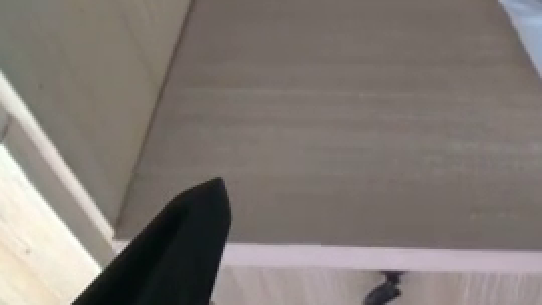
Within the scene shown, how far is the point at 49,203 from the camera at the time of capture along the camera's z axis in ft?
1.301

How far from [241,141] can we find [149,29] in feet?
0.341

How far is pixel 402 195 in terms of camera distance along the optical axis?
1.409 feet

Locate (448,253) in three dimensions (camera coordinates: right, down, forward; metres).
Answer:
(0.111, 0.063, 0.399)

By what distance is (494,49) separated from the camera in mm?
501

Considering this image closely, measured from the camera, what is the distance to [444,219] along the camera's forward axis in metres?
0.412

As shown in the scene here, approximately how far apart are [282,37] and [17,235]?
240 mm

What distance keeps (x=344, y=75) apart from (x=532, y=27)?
0.469 feet

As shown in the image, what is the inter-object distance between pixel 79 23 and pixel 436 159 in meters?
0.232

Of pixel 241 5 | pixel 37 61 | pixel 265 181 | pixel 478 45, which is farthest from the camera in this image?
pixel 241 5

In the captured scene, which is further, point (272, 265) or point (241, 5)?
point (241, 5)

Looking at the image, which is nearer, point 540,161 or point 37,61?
point 37,61

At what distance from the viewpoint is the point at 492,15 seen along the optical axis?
1.727 feet

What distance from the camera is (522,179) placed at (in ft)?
1.380

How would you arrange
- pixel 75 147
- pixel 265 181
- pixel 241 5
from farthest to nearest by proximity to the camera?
pixel 241 5 → pixel 265 181 → pixel 75 147

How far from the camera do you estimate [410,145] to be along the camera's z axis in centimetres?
45.6

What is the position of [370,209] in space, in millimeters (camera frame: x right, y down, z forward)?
(65, 37, 426)

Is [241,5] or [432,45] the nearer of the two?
[432,45]

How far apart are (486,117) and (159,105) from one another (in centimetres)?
23.8

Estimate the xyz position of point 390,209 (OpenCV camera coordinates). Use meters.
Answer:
(0.078, 0.037, 0.424)

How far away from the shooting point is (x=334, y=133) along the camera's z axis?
473 millimetres

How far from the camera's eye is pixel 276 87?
51.0 cm

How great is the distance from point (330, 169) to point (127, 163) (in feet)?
0.439
